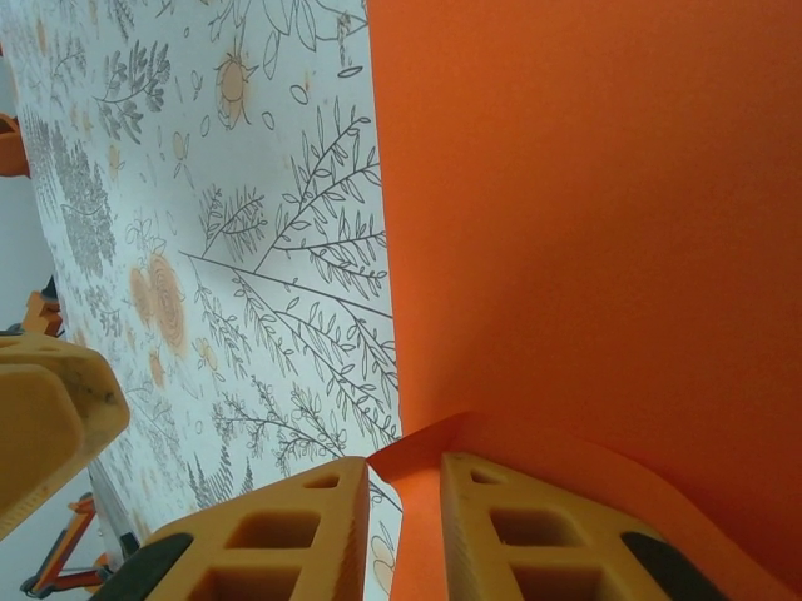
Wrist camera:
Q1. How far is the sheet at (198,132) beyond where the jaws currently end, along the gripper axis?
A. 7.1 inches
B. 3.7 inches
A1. B

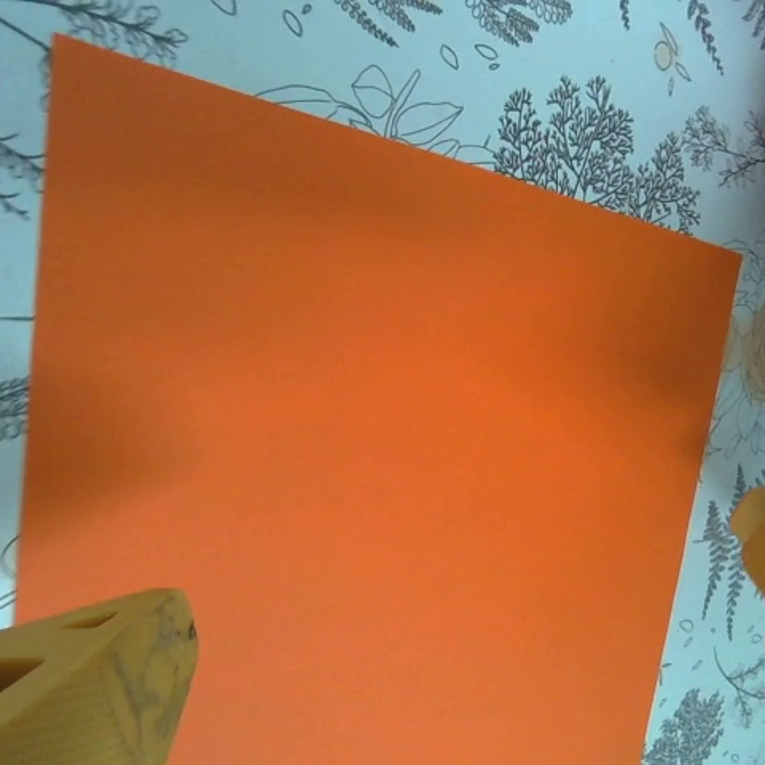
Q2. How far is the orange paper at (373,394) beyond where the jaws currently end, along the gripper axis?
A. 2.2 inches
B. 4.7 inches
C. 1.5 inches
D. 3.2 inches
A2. A

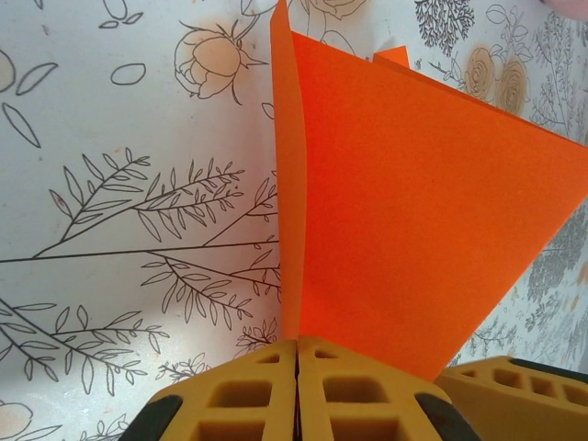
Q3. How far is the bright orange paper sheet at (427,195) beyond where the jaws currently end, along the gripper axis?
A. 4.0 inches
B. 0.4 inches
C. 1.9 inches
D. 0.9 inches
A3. D

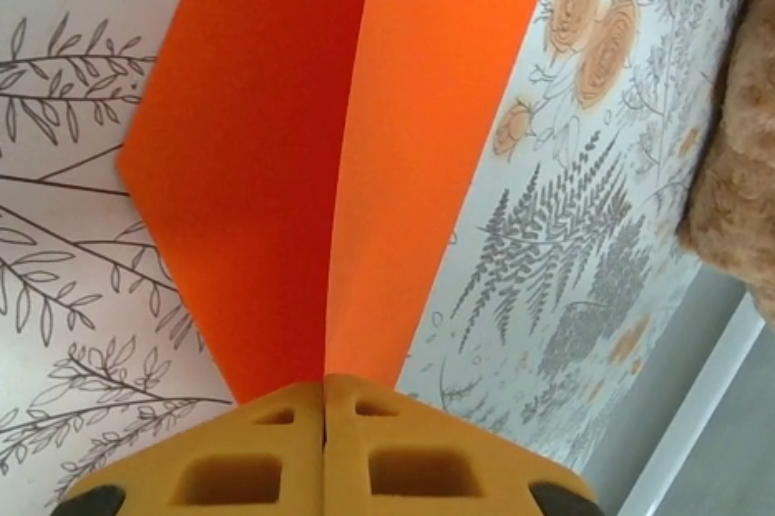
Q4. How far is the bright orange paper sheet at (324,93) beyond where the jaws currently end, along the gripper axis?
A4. 0.6 inches.

